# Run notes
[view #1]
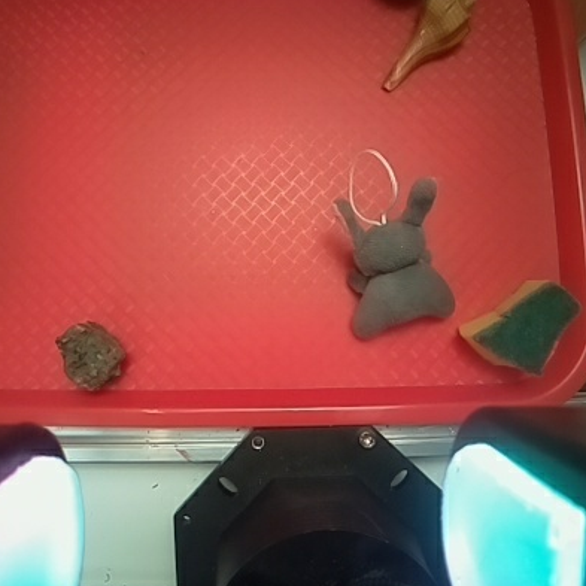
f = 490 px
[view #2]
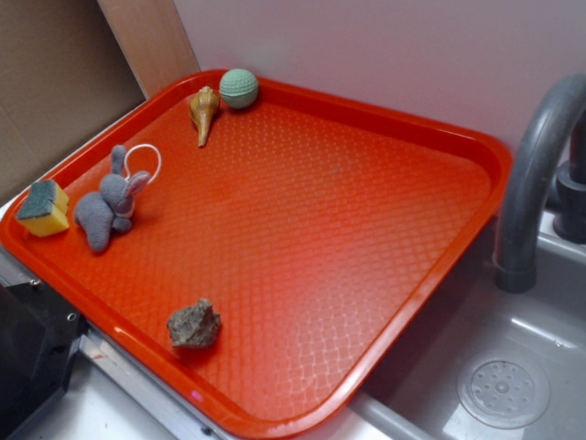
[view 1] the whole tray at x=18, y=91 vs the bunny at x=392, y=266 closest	bunny
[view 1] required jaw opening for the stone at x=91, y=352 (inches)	1.3
